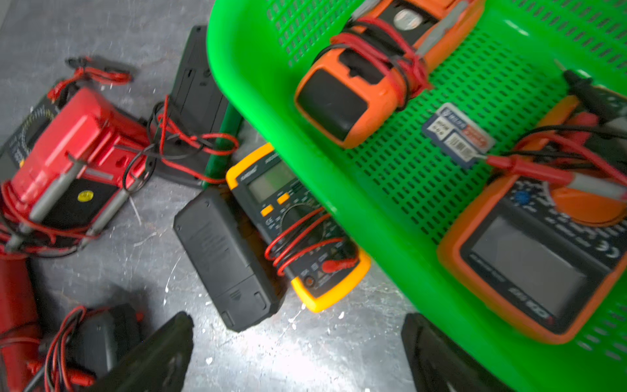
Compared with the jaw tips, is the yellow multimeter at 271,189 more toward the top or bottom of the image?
top
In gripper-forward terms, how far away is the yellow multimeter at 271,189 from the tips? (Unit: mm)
116
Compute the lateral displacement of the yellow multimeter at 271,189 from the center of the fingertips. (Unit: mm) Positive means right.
-29
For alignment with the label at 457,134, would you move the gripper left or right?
right
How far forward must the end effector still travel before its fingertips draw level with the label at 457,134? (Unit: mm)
144
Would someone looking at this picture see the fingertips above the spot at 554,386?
yes
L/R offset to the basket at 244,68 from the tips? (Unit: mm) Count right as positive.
-44
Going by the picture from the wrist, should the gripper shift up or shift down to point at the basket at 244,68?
up
